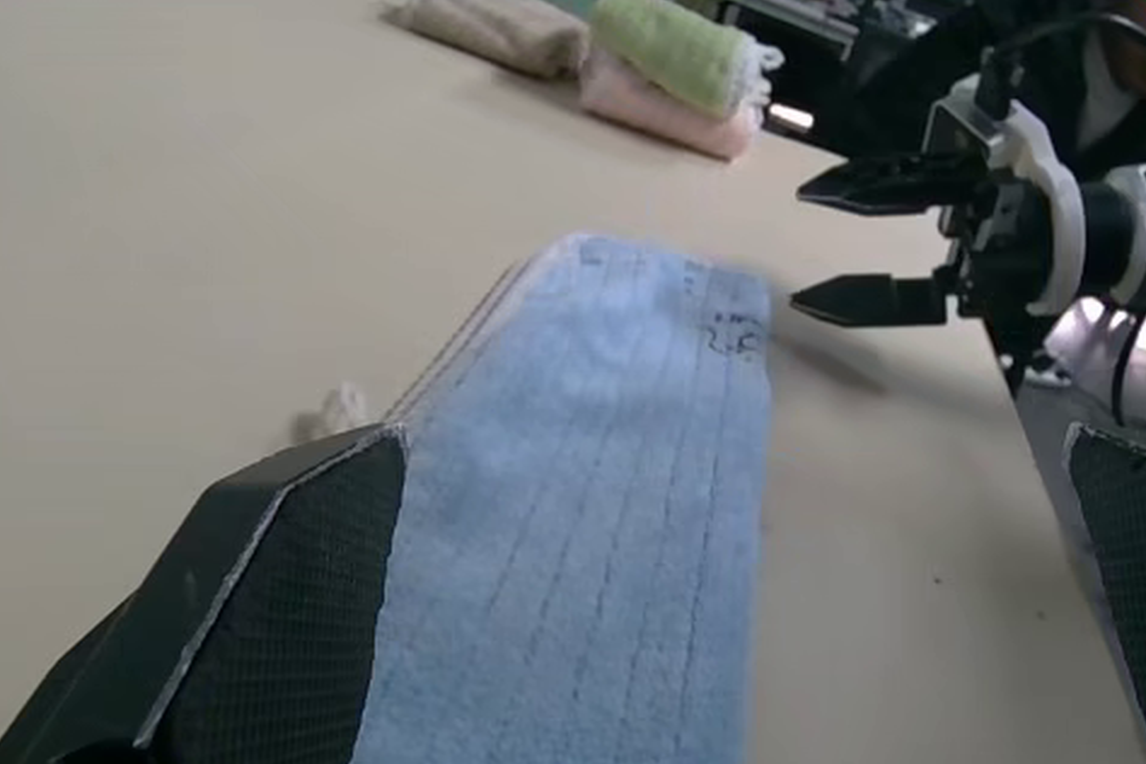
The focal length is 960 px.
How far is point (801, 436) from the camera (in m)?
0.359
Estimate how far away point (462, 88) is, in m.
0.631
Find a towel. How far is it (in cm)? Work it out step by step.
Pixel: (615, 93)
Edge pixels: (580, 75), (752, 139)
Size in the image = sqrt((752 - 580)^2 + (139 - 75)^2) = 184 px
Physical size ≈ 13.2 cm
Depth = focal length * physical size / size in the image = 960 * 13.2 / 184 = 68.9 cm
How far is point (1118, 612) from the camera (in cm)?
9.0
